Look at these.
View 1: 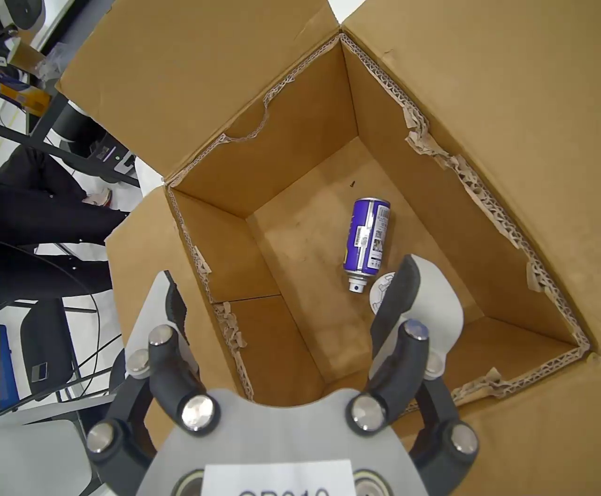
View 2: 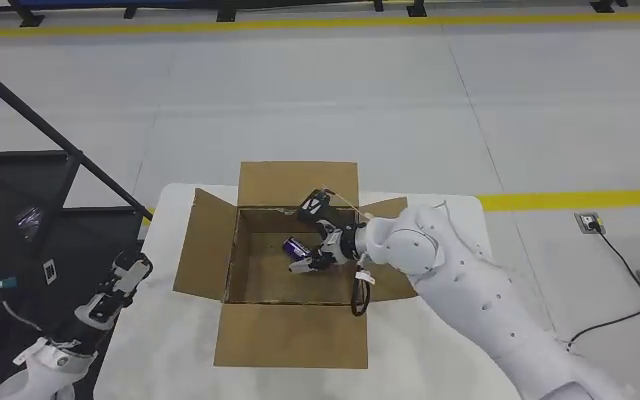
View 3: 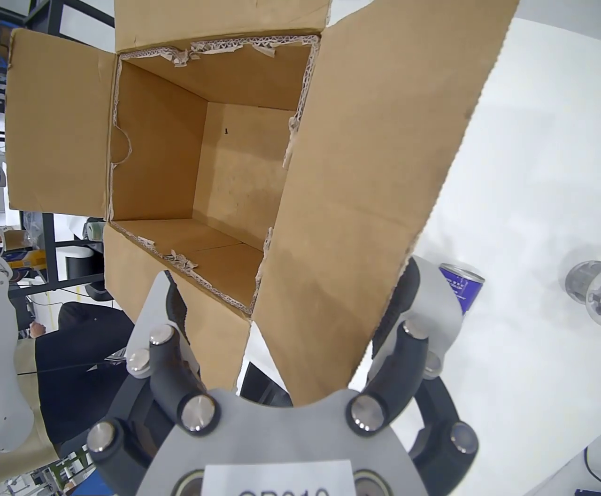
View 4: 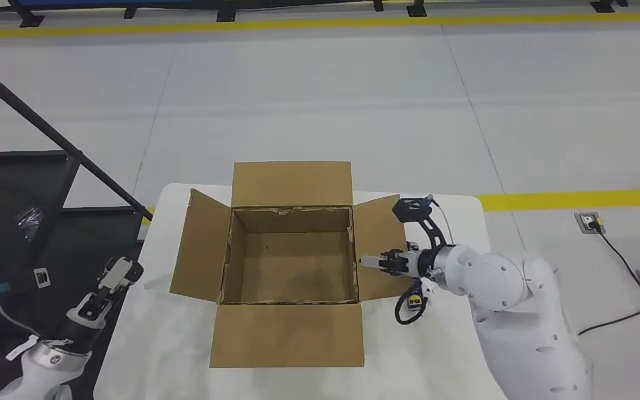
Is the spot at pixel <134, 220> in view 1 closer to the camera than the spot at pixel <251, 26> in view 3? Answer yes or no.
No
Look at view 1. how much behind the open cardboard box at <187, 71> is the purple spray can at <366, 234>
0.077 m
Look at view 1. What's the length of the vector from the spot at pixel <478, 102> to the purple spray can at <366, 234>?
0.160 m
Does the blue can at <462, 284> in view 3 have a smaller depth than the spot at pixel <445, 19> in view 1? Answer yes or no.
No
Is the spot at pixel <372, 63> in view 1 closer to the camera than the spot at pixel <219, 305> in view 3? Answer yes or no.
Yes
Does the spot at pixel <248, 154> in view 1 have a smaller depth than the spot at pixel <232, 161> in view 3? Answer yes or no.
Yes
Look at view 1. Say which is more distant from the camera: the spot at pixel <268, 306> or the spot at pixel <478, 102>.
The spot at pixel <268, 306>
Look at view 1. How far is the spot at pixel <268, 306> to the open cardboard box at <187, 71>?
0.268 m
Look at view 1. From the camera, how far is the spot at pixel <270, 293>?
0.323 m
